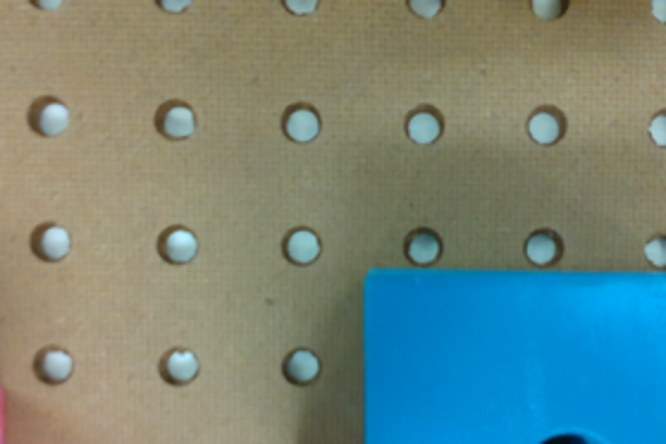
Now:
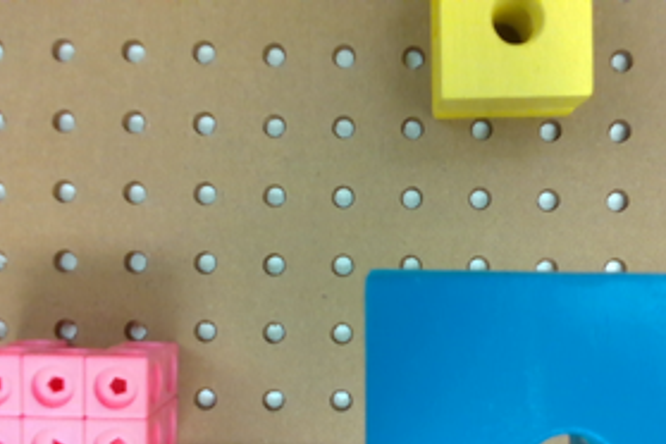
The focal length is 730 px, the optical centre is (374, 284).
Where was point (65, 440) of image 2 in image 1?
out of view
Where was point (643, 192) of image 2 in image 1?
out of view
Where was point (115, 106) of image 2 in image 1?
out of view
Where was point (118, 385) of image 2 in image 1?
out of view
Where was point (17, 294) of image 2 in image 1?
out of view
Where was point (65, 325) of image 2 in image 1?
out of view
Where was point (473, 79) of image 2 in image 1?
out of view
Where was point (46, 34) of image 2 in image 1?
out of view
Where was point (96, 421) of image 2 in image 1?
out of view
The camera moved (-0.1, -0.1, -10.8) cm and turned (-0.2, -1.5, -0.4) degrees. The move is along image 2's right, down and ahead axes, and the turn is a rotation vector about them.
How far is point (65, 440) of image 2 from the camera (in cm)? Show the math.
Same point in image 1: out of view, so can't triangulate
Depth by eye ≈ 23.4 cm
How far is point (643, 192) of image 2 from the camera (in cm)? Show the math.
Same point in image 1: out of view, so can't triangulate
Depth by eye ≈ 27.1 cm
